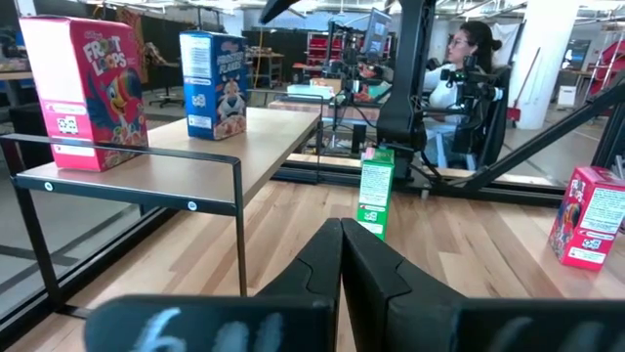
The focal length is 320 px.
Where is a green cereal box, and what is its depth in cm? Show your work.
Location: (378, 157)
Opposite edges: (360, 192), (390, 195)
Size in pixels = √((390 − 360)² + (195 − 192)²) = 30 px
Physical size ≈ 4.1 cm
Distance from the camera = focal length × physical size / size in pixels = 320 × 4.1 / 30 = 43.7 cm
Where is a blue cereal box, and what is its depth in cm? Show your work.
Location: (211, 50)
Opposite edges: (211, 33), (219, 139)
Size in pixels = √((219 − 211)² + (139 − 33)²) = 106 px
Physical size ≈ 12.0 cm
Distance from the camera = focal length × physical size / size in pixels = 320 × 12.0 / 106 = 36.2 cm
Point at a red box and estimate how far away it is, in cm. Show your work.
Location: (591, 211)
Opposite edges: (571, 265), (607, 170)
Size in pixels = √((607 − 571)² + (265 − 170)²) = 102 px
Physical size ≈ 13.4 cm
Distance from the camera = focal length × physical size / size in pixels = 320 × 13.4 / 102 = 42.0 cm
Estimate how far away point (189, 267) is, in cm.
39.2
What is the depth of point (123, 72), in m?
0.28
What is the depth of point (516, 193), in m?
0.62
